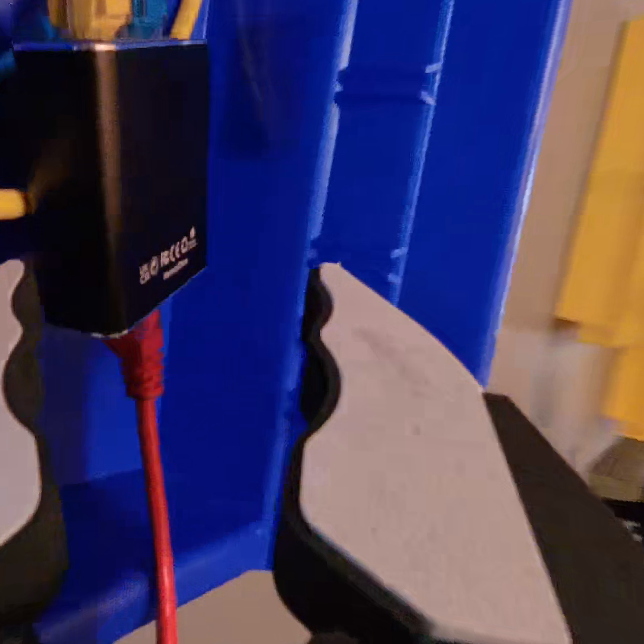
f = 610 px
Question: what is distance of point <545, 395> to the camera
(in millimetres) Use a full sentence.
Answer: In camera coordinates, point <545, 395> has a depth of 700 millimeters.

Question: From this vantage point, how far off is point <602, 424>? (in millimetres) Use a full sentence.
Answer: From the lens, point <602, 424> is about 1029 millimeters away.

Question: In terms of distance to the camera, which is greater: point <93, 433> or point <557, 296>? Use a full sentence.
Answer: Of the two, point <93, 433> and point <557, 296>, the farther is point <557, 296>.

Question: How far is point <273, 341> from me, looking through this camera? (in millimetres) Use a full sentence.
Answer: Point <273, 341> sits 189 millimeters from the camera.

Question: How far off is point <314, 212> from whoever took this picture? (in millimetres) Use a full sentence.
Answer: The depth of point <314, 212> is 181 millimeters.

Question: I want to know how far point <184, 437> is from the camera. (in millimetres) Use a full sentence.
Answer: The scene depth at point <184, 437> is 208 millimeters.

